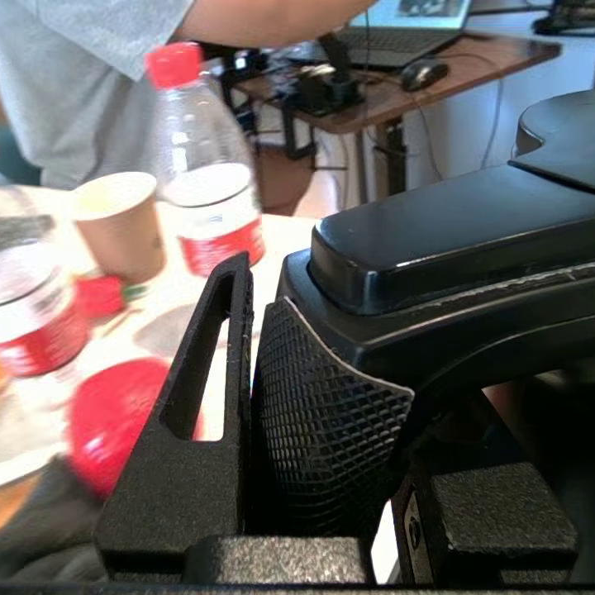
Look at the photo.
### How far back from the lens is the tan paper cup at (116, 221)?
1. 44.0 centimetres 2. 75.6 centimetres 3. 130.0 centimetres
1. 44.0 centimetres

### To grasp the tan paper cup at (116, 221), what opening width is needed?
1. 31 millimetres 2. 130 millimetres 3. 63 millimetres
3. 63 millimetres

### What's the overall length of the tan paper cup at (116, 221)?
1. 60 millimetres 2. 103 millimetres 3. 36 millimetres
2. 103 millimetres

